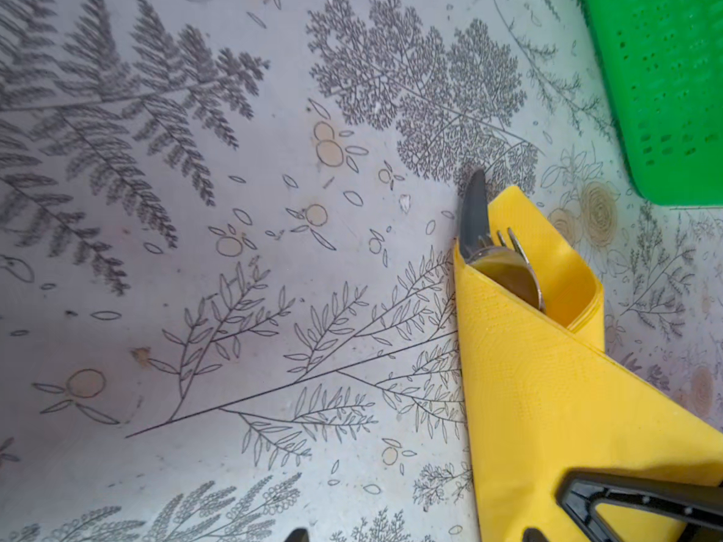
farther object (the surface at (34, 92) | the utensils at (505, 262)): utensils at (505, 262)
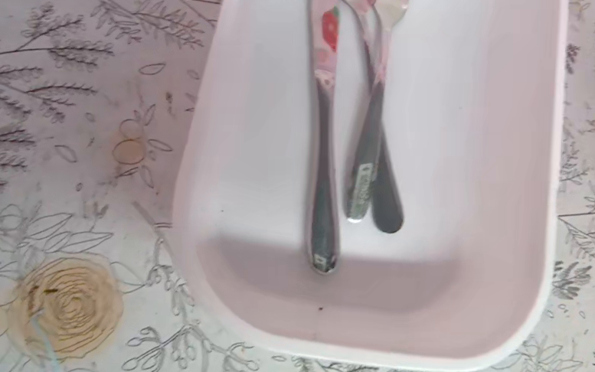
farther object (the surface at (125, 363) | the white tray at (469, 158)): white tray at (469, 158)
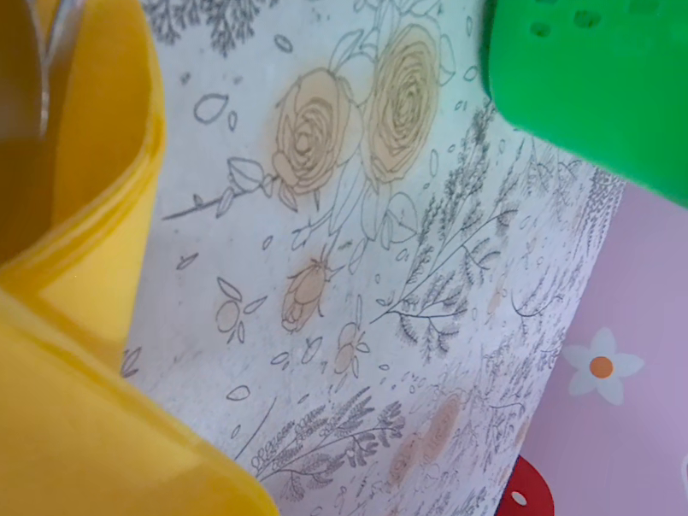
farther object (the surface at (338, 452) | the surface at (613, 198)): surface at (613, 198)
